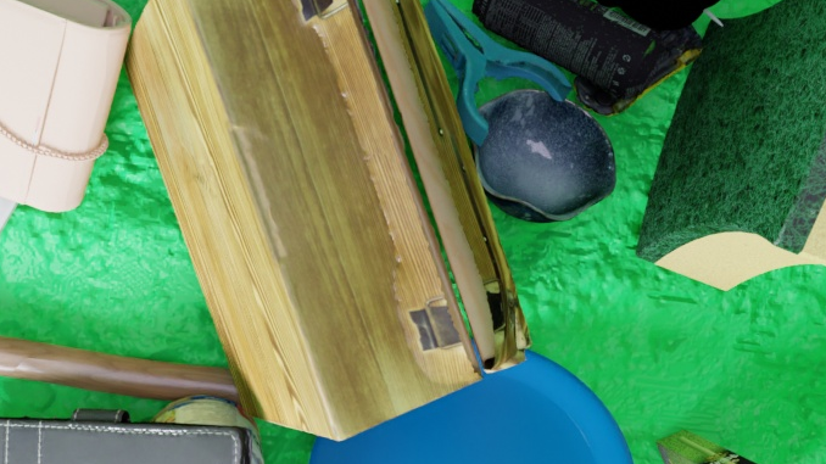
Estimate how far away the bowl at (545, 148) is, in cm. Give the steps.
Opposite edges: (475, 157), (614, 157)
Real size: about 10.1 cm
Size in the image = 614 - 475 = 139 px
Focal length: about 1120 px
Distance = focal length * real size / size in the image = 1120 * 10.1 / 139 = 81.4 cm
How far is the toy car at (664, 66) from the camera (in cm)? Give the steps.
Opposite edges: (582, 104), (698, 34)
Real size: about 10.2 cm
Size in the image = sqrt((698 - 582)^2 + (104 - 34)^2) = 135 px
Distance = focal length * real size / size in the image = 1120 * 10.2 / 135 = 84.6 cm
